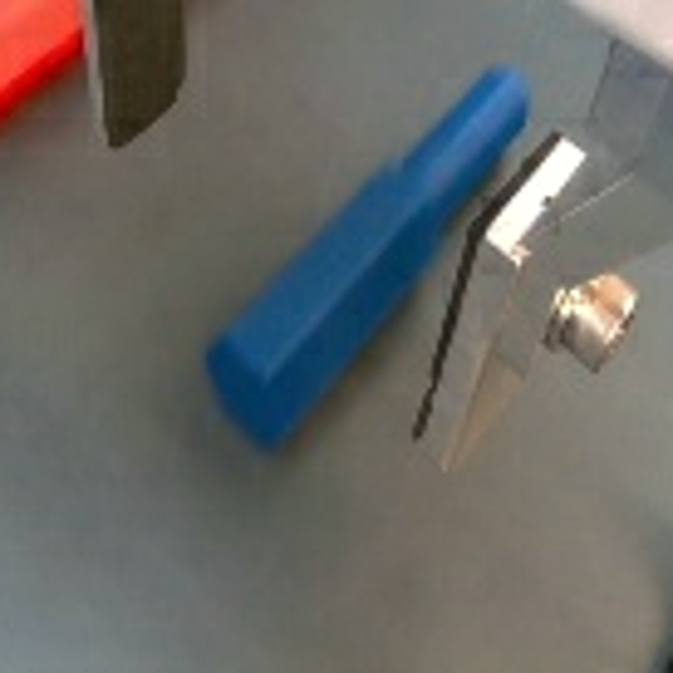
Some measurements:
> Does the spot at (292, 272) lie beyond 24 centimetres of the camera? Write 1 for yes and 0 for no.
0
> Which is closer: the spot at (85, 478), the spot at (203, 277)?
The spot at (85, 478)
> From this vantage point, how far off is the spot at (262, 262)? I need it in centimetres. Roughly is fine. Say it as you would aloud.
Nineteen centimetres
> How far is the spot at (292, 272) away from the spot at (439, 655)? I need it in centimetres. Roughly is fine. Say it as you would aloud.
Six centimetres
> At what distance from the camera does the spot at (22, 17) appear? I need it in centimetres. Roughly is fine. Say it as you would aloud.
Nineteen centimetres
